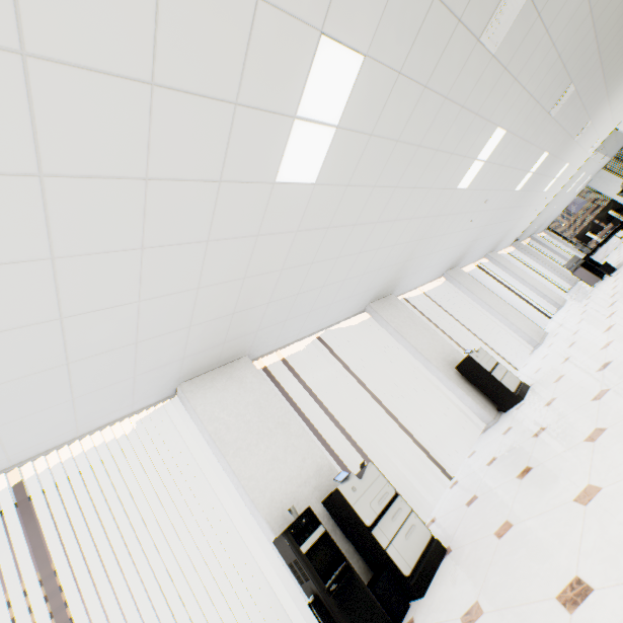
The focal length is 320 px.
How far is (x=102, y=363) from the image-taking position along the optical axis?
2.73 m

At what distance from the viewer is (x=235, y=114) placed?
2.01 metres

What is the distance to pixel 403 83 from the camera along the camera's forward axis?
2.82 meters

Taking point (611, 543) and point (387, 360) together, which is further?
point (387, 360)

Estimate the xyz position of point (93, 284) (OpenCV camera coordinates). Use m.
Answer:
(-1.46, -0.18, 2.16)

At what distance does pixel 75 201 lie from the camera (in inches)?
68.8

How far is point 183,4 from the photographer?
4.87 ft

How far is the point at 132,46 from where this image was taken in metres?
1.46

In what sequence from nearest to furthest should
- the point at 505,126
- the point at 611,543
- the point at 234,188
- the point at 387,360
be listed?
the point at 611,543
the point at 234,188
the point at 505,126
the point at 387,360

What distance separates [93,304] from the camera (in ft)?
7.45

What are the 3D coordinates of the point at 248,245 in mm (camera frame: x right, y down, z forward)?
(-569, -596, 2928)

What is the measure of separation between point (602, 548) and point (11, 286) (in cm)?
346

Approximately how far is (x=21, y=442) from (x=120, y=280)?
1773mm

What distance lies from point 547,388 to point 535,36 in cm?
448

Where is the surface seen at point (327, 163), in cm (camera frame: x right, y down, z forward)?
(14, -132, 288)

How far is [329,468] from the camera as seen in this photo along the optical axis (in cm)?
374

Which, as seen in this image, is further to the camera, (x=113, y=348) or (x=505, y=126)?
(x=505, y=126)

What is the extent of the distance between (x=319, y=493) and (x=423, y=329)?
417 centimetres

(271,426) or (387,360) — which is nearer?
(271,426)

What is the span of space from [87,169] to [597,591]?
3.21m

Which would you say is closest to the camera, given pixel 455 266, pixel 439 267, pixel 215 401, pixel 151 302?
pixel 151 302

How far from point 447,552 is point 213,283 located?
10.8 ft

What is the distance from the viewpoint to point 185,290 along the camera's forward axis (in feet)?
9.14
